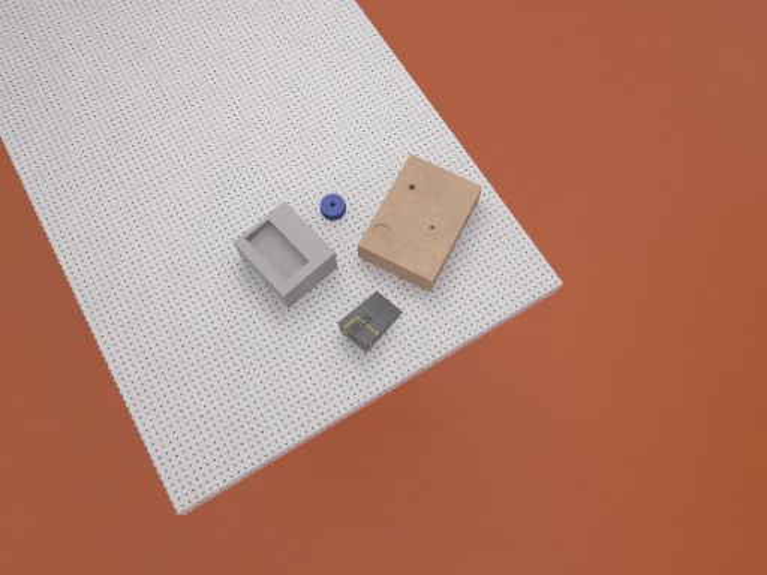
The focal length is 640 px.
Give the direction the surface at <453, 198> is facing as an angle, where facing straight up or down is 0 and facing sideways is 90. 0 deg
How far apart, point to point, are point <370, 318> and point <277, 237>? 15.1cm
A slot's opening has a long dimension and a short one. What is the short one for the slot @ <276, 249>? 3.7cm
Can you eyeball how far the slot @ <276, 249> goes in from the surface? 1.6cm
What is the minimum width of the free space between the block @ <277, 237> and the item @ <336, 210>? 3.2cm
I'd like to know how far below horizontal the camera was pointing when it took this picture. 71 deg
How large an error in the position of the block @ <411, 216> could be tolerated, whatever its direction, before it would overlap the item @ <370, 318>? 2.8cm
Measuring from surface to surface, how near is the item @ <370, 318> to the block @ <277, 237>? 5.7cm
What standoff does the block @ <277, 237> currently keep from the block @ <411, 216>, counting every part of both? 2.9cm
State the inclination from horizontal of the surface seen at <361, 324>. 29 deg
